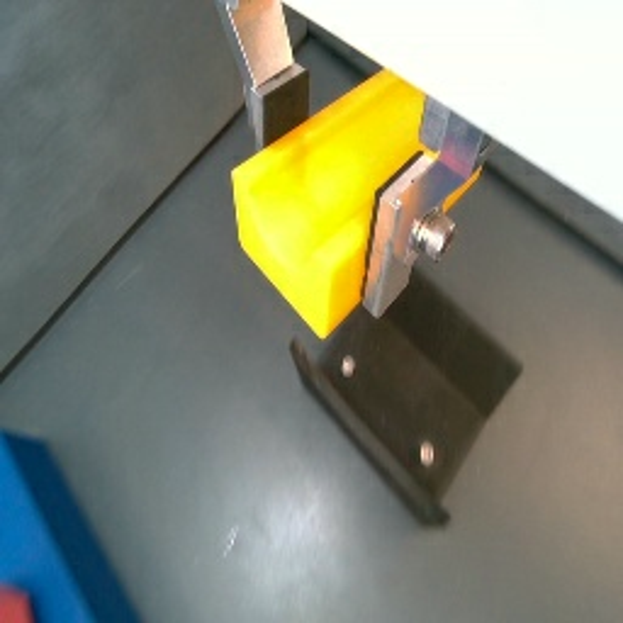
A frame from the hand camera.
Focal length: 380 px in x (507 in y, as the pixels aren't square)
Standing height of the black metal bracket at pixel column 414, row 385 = 6.5 cm
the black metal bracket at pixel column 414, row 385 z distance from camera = 29.6 cm
